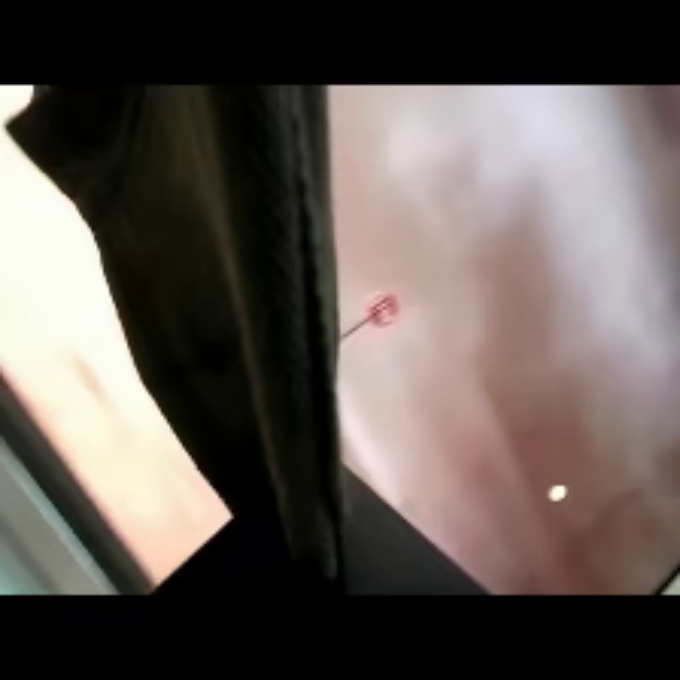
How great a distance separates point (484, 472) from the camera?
2.351 feet

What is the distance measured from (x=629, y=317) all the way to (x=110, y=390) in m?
0.572

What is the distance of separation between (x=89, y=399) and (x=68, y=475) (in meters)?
0.059

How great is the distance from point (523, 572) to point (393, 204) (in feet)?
1.404

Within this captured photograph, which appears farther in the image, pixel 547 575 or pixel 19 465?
pixel 547 575

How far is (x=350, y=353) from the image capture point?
2.045 ft

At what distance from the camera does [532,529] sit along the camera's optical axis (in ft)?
2.498

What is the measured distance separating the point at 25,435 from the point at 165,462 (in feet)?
0.358

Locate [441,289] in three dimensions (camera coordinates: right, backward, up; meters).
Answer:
(0.139, -0.659, 0.083)

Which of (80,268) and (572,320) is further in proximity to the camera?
(572,320)

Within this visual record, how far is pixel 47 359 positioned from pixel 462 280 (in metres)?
0.386

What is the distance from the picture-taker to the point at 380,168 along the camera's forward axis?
0.611m

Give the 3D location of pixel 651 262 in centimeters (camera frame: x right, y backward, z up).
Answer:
(39.5, -77.5, 12.8)

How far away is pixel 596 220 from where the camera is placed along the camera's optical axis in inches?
28.66

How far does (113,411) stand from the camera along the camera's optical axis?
53.3cm

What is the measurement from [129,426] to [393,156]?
1.069 feet

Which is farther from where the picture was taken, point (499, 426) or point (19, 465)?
point (499, 426)

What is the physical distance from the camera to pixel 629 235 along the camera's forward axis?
75.2 cm

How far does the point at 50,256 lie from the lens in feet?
1.613

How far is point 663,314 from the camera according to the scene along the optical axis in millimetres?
798

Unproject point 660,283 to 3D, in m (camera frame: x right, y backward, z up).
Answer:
(0.411, -0.787, 0.106)
